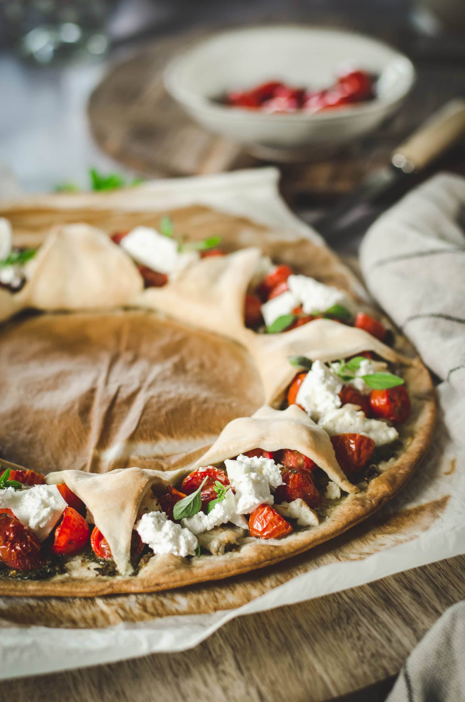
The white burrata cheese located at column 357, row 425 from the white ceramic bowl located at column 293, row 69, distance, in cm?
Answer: 39.9cm.
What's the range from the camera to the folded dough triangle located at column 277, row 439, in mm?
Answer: 404mm.
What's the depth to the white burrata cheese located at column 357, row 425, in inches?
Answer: 16.6in.
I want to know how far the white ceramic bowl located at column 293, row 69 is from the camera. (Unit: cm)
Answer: 72.9cm.
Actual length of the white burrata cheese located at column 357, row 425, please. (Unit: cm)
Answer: 3.5cm.
